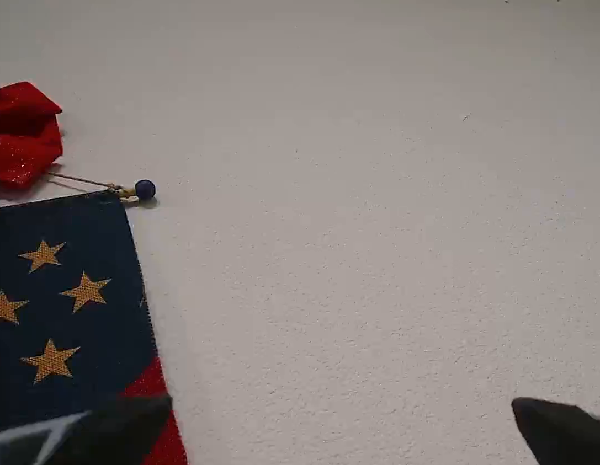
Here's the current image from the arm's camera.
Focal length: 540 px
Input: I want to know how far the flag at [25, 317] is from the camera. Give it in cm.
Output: approximately 37.7 cm
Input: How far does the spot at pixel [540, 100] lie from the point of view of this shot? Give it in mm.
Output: approximately 790 mm
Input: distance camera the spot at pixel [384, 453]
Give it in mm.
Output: approximately 322 mm
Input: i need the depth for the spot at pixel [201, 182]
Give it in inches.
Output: approximately 21.2 in
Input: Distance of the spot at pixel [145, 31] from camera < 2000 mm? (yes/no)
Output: yes
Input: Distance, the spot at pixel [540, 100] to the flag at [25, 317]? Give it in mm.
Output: approximately 745 mm
